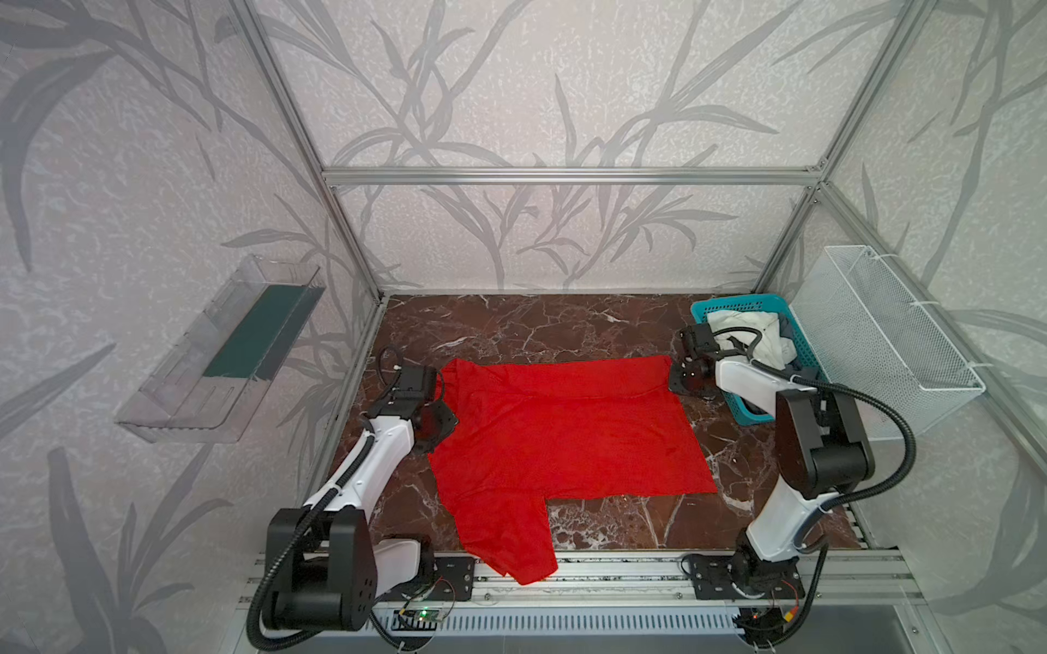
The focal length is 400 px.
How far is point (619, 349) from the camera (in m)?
1.108
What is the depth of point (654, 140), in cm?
93.4
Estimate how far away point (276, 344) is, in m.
0.647
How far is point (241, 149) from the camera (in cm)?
74.9
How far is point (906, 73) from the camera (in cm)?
77.3
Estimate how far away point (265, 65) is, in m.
0.773
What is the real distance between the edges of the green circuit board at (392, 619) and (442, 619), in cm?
9.0
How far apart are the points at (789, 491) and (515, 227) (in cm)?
86.9
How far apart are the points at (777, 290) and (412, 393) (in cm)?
107.4
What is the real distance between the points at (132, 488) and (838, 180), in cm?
143.9
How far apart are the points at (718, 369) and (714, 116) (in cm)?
57.8
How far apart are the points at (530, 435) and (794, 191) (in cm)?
90.8
